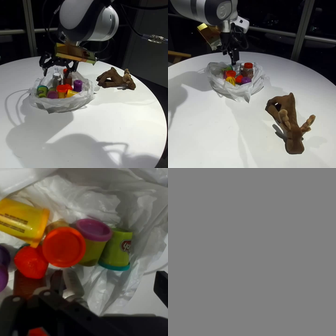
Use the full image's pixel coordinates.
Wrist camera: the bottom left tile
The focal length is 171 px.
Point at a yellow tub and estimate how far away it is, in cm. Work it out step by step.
Pixel: (17, 220)
Endpoints: (12, 236), (24, 203)
Size in pixels = √((24 - 12)² + (236 - 203)²) = 35 px
Physical size ≈ 3.8 cm
Distance from the camera = focal length × physical size / size in pixels = 171 × 3.8 / 35 = 18.6 cm
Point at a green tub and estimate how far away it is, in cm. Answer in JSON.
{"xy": [116, 248], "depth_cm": 23.4}
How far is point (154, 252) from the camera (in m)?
0.222
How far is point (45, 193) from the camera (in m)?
0.209
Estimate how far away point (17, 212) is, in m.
0.181
